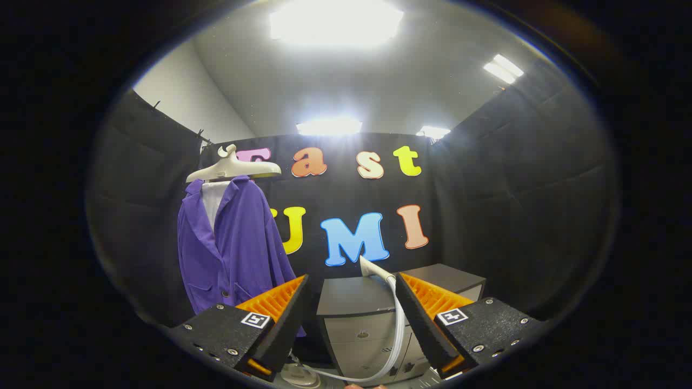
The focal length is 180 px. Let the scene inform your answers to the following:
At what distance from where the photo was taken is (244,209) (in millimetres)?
419

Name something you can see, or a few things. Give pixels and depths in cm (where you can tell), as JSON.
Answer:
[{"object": "small square marker", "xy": [255, 319]}, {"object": "low cabinet", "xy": [357, 319], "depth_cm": 34.3}, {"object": "purple jacket", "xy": [232, 248], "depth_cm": 37.0}, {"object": "pale hanger", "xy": [232, 167]}]

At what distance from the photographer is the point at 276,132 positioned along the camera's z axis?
11.166 feet

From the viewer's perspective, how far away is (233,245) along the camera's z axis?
0.38 m

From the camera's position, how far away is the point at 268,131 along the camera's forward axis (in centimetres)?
332.1

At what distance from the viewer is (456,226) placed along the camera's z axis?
920mm

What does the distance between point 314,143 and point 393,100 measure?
2.29 meters

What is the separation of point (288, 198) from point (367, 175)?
0.51 m

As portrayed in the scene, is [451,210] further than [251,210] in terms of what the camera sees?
Yes

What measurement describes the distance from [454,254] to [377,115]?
120.45 inches

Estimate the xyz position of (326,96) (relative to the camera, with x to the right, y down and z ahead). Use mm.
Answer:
(-421, -1998, 2451)

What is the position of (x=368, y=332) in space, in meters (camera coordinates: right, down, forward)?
(0.044, 0.386, 0.334)

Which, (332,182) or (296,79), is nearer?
(332,182)

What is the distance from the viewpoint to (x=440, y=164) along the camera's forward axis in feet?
3.67

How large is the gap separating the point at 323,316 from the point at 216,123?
296.2 cm

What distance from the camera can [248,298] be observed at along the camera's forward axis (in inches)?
13.10

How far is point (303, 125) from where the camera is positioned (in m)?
3.04
